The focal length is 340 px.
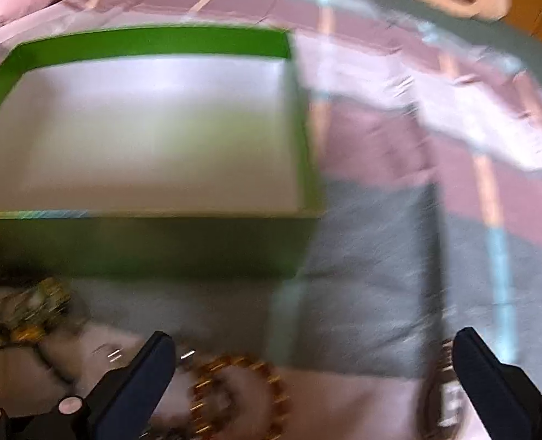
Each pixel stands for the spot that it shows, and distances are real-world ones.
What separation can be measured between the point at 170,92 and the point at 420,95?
28.5 centimetres

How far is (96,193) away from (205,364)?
14.8 cm

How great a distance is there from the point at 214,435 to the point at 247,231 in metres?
0.111

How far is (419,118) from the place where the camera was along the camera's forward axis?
302 mm

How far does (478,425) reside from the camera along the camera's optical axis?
159 millimetres

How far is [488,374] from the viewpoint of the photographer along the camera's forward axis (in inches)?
2.80

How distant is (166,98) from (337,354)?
261mm

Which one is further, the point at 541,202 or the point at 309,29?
the point at 309,29

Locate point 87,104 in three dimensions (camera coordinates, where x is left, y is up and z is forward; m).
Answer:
(0.182, 0.113, 0.280)

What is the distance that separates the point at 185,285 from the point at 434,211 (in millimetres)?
183

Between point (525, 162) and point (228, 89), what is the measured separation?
0.356 m

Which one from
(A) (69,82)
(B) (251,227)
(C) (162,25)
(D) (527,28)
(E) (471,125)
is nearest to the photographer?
(B) (251,227)

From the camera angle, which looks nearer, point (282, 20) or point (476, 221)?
point (476, 221)

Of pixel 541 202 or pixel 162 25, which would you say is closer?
pixel 162 25

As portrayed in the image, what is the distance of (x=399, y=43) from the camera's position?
17.41 inches

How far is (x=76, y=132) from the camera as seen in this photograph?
0.260 m

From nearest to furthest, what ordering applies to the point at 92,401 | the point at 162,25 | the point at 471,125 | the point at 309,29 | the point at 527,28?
the point at 92,401 → the point at 162,25 → the point at 471,125 → the point at 309,29 → the point at 527,28

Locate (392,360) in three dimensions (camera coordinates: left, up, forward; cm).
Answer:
(-7.3, -8.7, 18.5)

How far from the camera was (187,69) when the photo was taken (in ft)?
0.944

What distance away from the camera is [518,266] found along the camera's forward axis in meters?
0.236

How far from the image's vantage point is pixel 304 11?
0.467 meters

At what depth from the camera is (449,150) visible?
0.307 m

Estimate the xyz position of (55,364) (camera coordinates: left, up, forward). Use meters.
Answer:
(0.134, -0.083, 0.159)
